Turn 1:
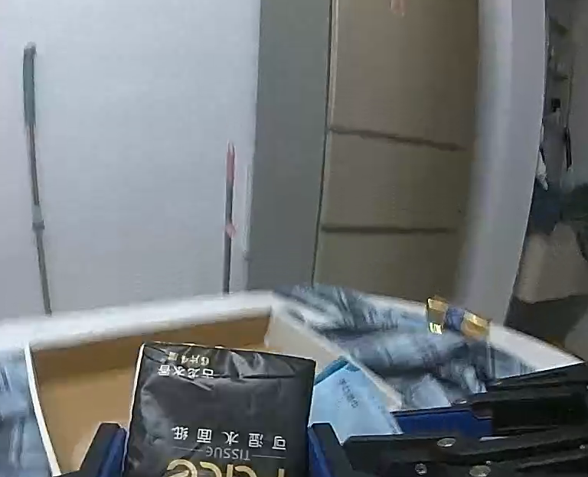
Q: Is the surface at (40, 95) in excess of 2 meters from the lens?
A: no
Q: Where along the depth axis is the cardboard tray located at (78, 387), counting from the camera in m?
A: Looks like 0.34 meters.
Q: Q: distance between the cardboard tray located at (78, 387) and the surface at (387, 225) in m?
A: That's roughly 1.04 meters.
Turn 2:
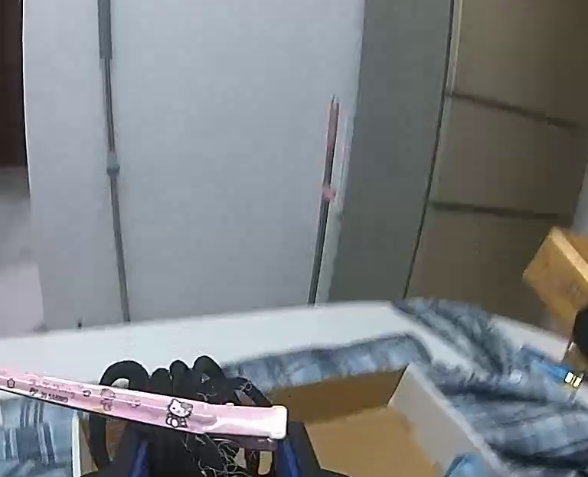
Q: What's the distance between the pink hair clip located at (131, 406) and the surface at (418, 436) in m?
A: About 0.27 meters, straight-line.
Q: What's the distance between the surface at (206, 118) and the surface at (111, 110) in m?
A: My estimate is 0.26 meters.
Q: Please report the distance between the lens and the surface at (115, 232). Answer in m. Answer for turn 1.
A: It's roughly 1.42 meters from the lens.
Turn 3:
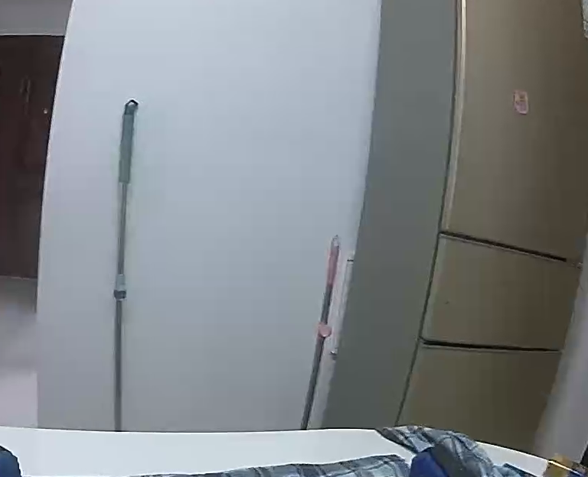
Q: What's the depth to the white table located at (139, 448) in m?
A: Looks like 0.39 meters.
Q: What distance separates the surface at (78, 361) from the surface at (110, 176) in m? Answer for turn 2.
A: About 0.98 meters, straight-line.
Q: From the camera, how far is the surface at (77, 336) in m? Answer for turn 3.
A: 1.27 meters, roughly.
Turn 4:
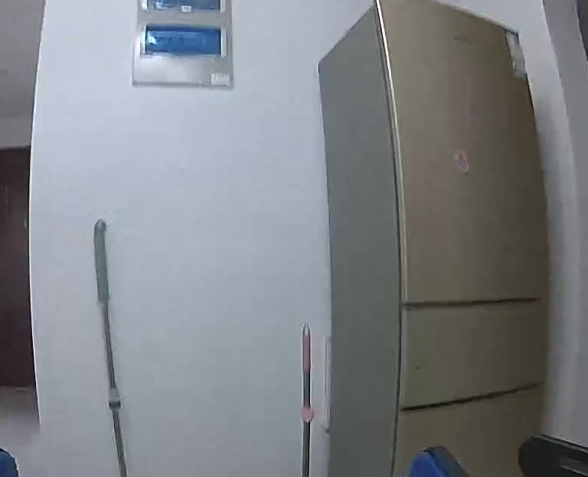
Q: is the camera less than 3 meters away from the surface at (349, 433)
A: yes
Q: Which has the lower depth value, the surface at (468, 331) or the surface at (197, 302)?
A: The surface at (468, 331), by the look of it.
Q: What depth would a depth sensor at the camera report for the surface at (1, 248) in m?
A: 3.41 meters, roughly.
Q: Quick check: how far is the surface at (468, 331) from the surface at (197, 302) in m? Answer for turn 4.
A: approx 0.80 meters
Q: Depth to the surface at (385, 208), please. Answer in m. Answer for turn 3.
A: 1.32 meters or so.
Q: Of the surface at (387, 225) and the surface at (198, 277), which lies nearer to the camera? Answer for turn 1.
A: It looks like the surface at (387, 225) is nearer.
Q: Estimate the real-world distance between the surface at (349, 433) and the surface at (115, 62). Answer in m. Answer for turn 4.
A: Estimated: 1.39 meters.
